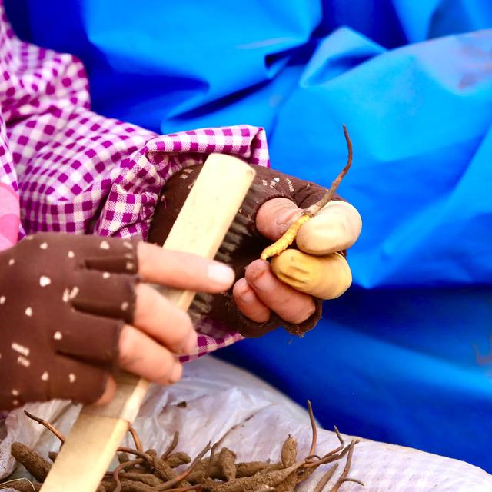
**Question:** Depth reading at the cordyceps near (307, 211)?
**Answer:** 0.552 m

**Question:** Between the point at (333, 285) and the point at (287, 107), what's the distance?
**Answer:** 0.229 m

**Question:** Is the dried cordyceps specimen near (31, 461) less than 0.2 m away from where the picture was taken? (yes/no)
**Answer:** no

